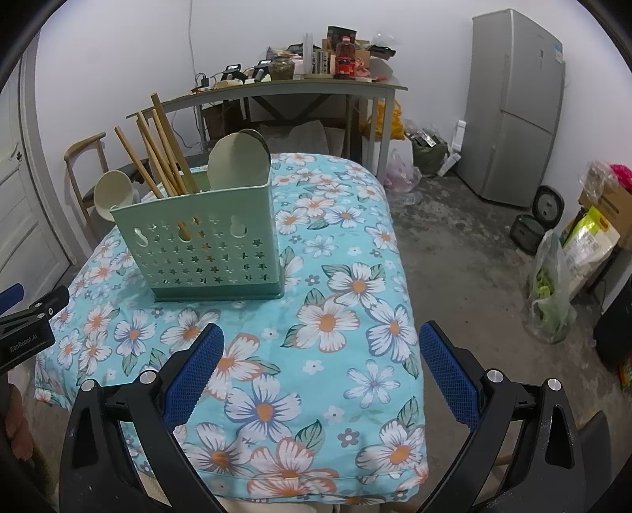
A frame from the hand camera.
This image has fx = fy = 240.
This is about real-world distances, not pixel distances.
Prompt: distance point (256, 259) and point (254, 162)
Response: 9.9 cm

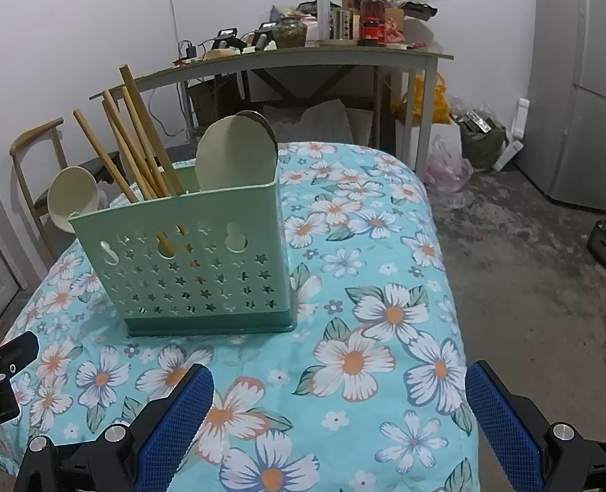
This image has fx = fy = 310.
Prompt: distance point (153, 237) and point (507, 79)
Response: 229.2 cm

